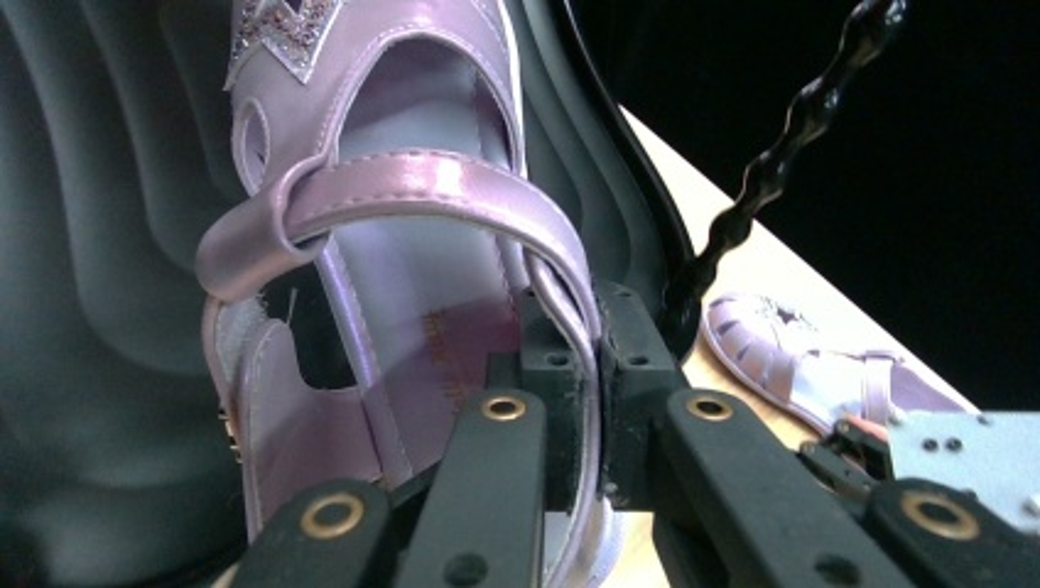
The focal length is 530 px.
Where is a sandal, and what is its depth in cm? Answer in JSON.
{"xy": [827, 385], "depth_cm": 34.8}
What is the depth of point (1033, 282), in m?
1.003
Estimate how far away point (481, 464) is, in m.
0.062
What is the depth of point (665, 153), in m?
0.560
